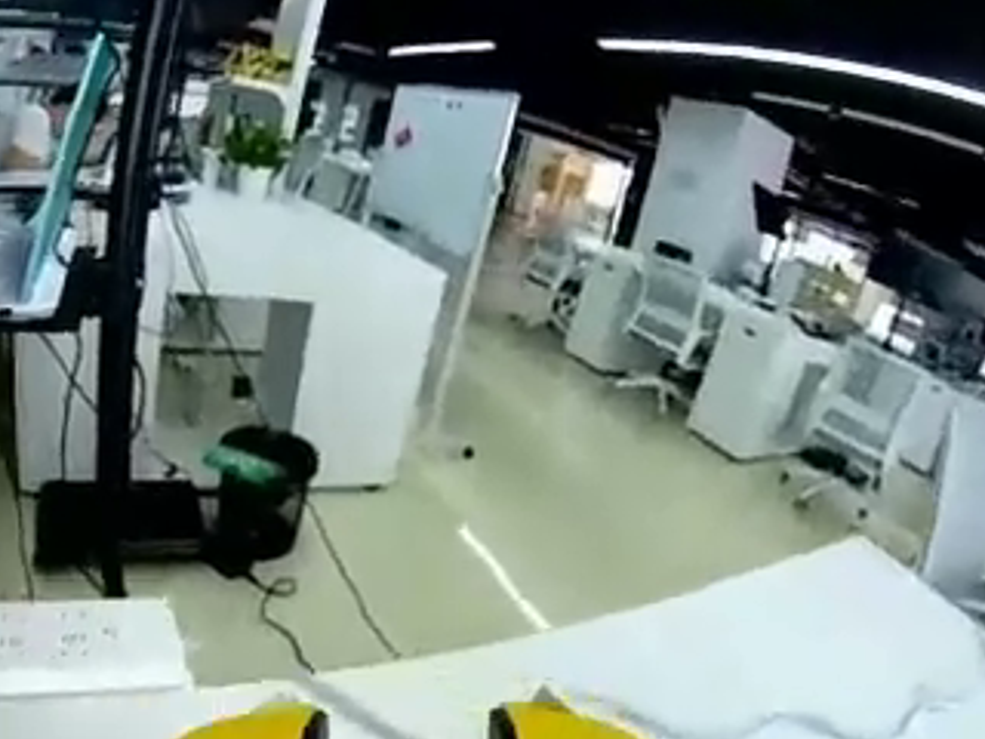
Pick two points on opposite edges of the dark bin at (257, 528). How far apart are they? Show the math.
Real size ≈ 23.8 cm
Edge pixels: (215, 496), (304, 508)
Apparent size = √((304 − 215)² + (508 − 496)²) = 90 px
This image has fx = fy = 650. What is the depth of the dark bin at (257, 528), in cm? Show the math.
Distance from the camera = focal length × real size ÷ apparent size = 650 × 23.8 ÷ 90 = 171.9 cm
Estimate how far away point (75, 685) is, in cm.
33.2
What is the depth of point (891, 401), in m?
2.649
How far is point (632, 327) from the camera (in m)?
3.735
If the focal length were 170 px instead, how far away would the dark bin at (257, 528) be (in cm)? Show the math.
Distance from the camera = focal length × real size ÷ apparent size = 170 × 23.8 ÷ 90 = 45.0 cm
